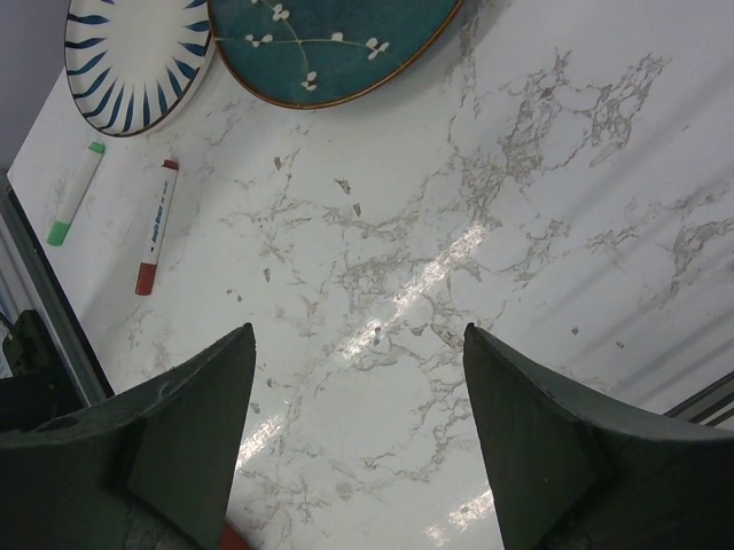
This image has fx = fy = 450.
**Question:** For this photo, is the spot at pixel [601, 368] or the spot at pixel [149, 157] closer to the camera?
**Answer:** the spot at pixel [601, 368]

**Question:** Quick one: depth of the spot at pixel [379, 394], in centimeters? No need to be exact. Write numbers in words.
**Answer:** thirty centimetres

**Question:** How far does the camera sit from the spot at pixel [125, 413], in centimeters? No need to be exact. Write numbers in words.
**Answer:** eight centimetres

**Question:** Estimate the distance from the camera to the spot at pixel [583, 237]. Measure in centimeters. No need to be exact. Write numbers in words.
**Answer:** twenty-four centimetres

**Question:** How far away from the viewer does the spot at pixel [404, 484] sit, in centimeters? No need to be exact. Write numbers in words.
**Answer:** twenty-nine centimetres

